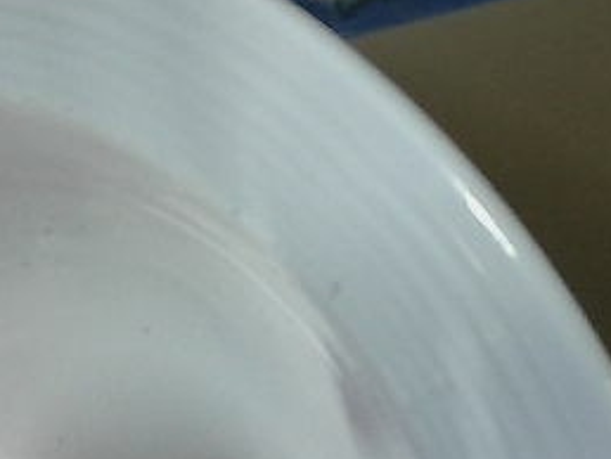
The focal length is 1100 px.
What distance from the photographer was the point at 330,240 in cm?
13.5

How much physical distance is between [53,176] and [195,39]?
0.145 ft

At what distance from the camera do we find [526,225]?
6.08 inches

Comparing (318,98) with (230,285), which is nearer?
(318,98)

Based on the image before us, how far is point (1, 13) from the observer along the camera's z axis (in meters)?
0.15

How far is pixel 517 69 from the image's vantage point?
15.0 centimetres

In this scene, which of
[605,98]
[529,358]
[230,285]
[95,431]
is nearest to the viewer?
[529,358]

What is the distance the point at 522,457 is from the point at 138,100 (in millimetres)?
66

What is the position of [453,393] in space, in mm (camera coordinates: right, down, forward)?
(18, 20, 132)

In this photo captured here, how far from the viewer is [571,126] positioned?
5.83 inches

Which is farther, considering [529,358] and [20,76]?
[20,76]

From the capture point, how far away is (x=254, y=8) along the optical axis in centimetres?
12.9

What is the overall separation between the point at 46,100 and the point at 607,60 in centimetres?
7.8

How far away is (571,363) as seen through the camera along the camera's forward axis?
12.0 cm

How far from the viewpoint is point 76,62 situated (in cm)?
14.9

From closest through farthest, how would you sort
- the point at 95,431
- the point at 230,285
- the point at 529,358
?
the point at 529,358
the point at 230,285
the point at 95,431

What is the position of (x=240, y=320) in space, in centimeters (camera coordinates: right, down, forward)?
(-1.0, 1.4, 16.9)

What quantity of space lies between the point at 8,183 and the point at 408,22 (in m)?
0.07

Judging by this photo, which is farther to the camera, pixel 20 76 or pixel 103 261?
pixel 103 261

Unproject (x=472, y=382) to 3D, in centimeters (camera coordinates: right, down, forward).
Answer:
(2.0, 1.8, 13.0)

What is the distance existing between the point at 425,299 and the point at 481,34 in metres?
0.04

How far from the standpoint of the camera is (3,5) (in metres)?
0.15

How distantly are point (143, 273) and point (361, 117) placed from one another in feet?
0.21
